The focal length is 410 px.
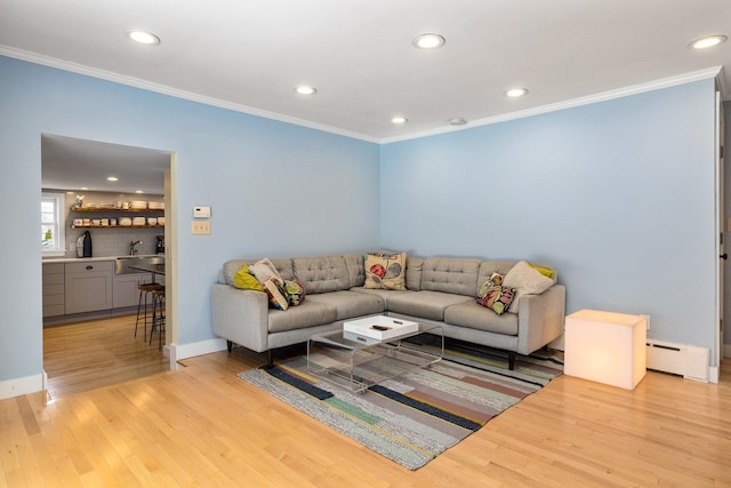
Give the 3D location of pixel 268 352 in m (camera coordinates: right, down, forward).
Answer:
(-0.83, 0.94, 3.54)

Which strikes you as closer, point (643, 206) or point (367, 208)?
point (643, 206)

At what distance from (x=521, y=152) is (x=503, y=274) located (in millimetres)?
1343

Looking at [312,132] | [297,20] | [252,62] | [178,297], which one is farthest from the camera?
[312,132]

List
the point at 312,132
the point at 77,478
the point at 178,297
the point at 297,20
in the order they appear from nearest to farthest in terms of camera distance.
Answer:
the point at 77,478
the point at 297,20
the point at 178,297
the point at 312,132

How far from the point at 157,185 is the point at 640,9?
6.45 m

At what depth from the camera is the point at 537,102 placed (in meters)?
4.02

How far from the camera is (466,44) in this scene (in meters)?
2.76

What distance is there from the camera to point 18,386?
2953mm

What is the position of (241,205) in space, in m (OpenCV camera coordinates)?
(-1.28, -0.40, 4.25)

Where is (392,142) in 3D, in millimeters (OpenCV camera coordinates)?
(367, -1391, 5629)

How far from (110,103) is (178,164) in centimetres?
69

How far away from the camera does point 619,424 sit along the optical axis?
2.56m

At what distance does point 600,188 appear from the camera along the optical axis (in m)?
3.86

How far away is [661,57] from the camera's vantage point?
3.01 metres

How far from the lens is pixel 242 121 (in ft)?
13.9

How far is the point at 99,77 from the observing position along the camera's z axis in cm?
329

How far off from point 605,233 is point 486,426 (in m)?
2.33

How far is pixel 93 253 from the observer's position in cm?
693

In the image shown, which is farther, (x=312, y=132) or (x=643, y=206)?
(x=312, y=132)

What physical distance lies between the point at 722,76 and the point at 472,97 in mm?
1963

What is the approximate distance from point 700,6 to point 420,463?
2.94 m

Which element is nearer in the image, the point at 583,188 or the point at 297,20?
the point at 297,20
